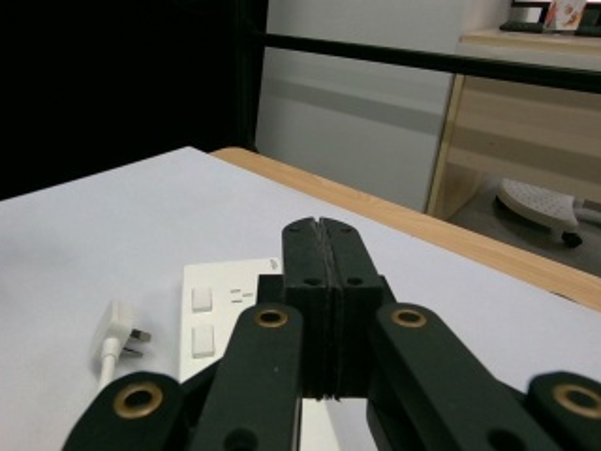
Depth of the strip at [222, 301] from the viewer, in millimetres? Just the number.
311
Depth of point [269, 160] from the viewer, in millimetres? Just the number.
686
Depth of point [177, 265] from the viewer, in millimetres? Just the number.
388
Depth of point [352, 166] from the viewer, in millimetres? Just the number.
1675
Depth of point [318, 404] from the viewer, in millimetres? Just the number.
236
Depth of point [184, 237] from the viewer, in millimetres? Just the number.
433
